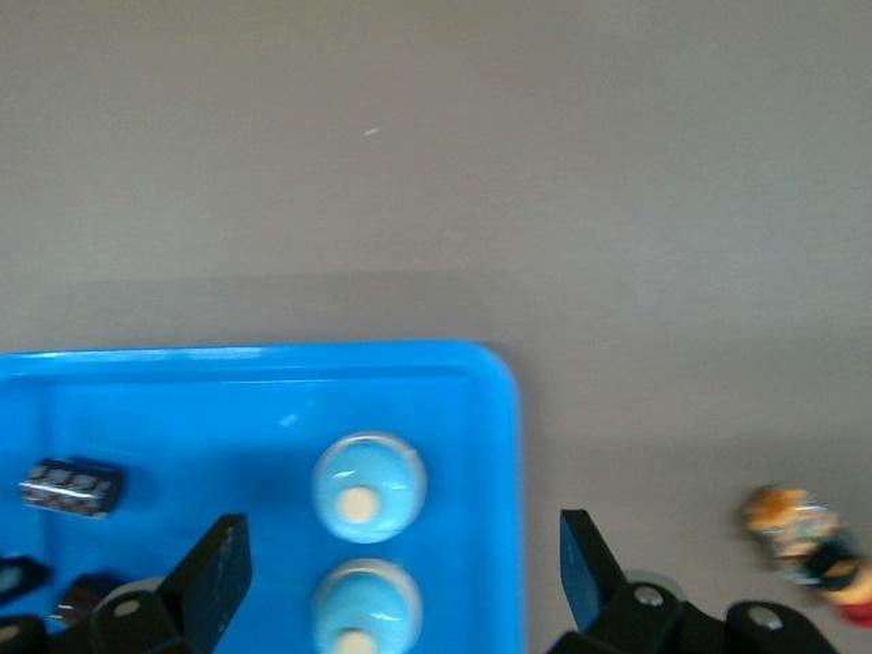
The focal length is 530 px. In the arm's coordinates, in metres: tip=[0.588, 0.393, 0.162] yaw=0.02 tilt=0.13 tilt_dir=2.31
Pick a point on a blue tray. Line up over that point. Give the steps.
Blue tray: pixel (213, 432)
Going straight down, the gripper lands at: (441, 420)
Error right in the picture ≈ -0.145 m
Error up in the picture ≈ -0.007 m
Picture right, in the arm's axes = (cos(yaw), sin(yaw)) = (cos(0.02), sin(0.02)) = (1.000, 0.020)
Picture up, in the arm's axes = (-sin(yaw), cos(yaw)) = (-0.020, 1.000)
Move = error right × picture right + error up × picture up = -0.145 × (1.000, 0.020) + (-0.007) × (-0.020, 1.000) = (-0.145, -0.010) m
Target = tip + move = (0.588, 0.393) + (-0.145, -0.010) = (0.443, 0.383) m
Length of the move = √((-0.145)² + (-0.010)²) = 0.145 m
Already lined up (within 0.02 m)? 0.145 ≥ 0.02, so no
